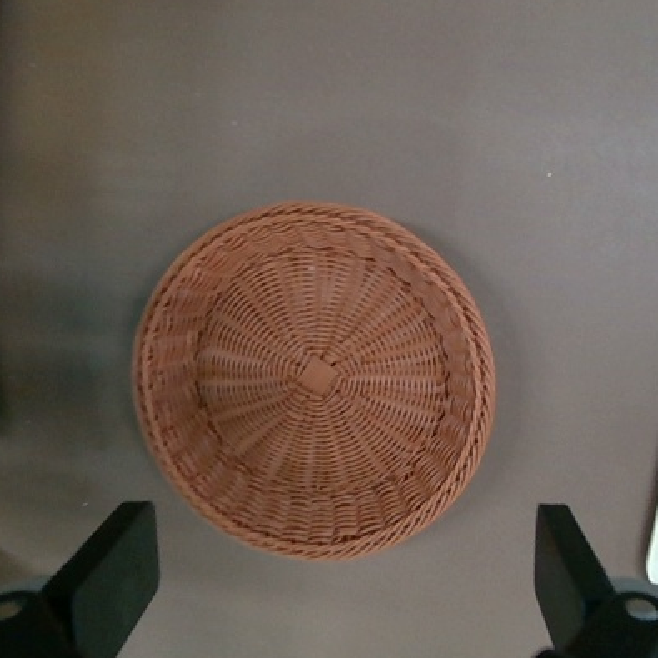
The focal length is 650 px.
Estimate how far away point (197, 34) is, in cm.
53.9
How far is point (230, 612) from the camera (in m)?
0.609
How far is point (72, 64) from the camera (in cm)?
54.9
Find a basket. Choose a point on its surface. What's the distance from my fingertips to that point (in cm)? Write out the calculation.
Where the fingertips would meet: pixel (351, 512), depth ≈ 16.3 cm
Basket: pixel (315, 363), depth ≈ 55.9 cm
Forward = object depth - fingertip depth = 55.9 - 16.3 = 39.6 cm
Right of the fingertips ≈ -6.0 cm
Down from the fingertips ≈ -0.2 cm
Straight-line distance = √(forward² + right² + down²) = √(39.6² + (-6.0)² + (-0.2)²) = 40.1 cm
